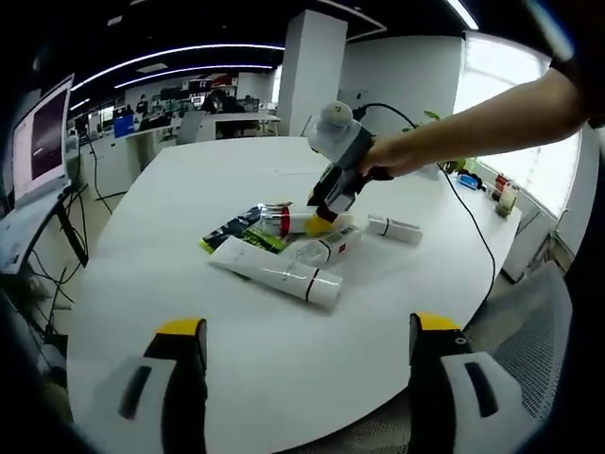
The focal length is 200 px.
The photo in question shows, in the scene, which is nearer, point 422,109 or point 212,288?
point 212,288

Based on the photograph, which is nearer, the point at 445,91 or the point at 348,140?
the point at 348,140

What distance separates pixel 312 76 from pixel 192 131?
74.12 inches

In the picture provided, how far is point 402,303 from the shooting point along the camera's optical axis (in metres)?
0.249

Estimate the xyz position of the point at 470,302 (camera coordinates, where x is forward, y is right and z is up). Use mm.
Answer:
(245, 290, -135)

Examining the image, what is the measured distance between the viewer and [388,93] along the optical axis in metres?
2.436

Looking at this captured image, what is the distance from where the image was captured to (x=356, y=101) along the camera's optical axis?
3.054m

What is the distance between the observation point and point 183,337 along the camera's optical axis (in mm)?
70

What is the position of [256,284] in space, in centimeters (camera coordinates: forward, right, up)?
(25.4, -6.7, -7.8)

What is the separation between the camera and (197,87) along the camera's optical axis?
11.349 ft

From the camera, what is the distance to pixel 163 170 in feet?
1.817

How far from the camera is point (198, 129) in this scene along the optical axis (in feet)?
5.149

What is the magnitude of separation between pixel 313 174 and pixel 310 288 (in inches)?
17.49

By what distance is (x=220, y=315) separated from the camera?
20.7 centimetres

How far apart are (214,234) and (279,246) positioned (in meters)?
0.117

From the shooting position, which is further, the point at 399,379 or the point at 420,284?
the point at 420,284

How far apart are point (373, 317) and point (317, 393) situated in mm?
123

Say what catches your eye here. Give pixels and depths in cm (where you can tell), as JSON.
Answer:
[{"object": "small clear bottle", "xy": [326, 249]}, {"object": "long white tube", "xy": [276, 275], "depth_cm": 24.3}, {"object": "black cable", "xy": [474, 216]}, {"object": "monitor", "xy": [38, 142]}, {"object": "short white tube", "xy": [392, 228], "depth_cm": 36.5}]
